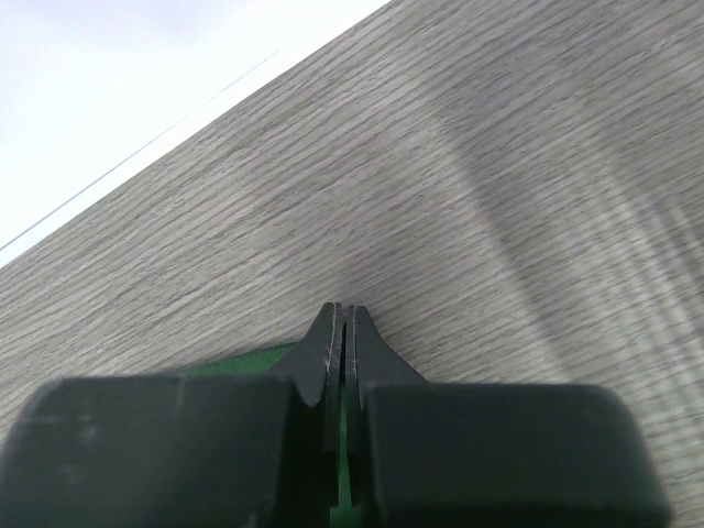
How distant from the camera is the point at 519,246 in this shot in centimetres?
13.7

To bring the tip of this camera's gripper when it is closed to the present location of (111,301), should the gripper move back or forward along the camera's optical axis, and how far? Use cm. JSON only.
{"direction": "forward", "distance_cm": 3.5}

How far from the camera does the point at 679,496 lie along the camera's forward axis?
126 mm

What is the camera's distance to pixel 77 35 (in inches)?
7.40

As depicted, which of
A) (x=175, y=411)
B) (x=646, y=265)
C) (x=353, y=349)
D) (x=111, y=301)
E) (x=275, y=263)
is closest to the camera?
(x=175, y=411)

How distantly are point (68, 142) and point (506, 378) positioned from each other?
205 mm

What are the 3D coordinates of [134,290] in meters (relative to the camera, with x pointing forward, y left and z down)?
(0.181, 0.092, 0.012)

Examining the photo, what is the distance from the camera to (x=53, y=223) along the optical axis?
0.193 meters

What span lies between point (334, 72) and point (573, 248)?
3.95 inches

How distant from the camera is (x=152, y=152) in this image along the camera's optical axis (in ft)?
0.579

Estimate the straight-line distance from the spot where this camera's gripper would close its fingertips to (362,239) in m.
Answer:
0.027

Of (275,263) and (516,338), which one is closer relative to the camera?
(516,338)

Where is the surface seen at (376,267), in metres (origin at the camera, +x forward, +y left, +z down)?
(0.150, -0.008, 0.002)

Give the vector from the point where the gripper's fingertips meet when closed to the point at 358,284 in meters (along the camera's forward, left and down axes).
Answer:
(0.003, -0.004, -0.011)

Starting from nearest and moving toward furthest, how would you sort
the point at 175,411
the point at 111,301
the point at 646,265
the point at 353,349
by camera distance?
the point at 175,411, the point at 353,349, the point at 646,265, the point at 111,301

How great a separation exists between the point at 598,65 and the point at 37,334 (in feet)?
0.817

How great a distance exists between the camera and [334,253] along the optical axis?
155mm

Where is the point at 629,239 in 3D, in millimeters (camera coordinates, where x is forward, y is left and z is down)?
(128, -83, -7)

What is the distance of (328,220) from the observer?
0.155m

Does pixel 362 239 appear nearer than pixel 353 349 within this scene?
No

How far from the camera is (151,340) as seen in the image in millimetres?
179

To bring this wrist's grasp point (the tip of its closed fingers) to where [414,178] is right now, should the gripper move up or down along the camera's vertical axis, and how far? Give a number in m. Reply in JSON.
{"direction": "up", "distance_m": 0.047}

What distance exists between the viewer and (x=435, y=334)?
0.145 meters

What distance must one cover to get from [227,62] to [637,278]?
0.161m

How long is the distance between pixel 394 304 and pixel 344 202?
0.130 feet

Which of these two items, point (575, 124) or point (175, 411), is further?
point (575, 124)
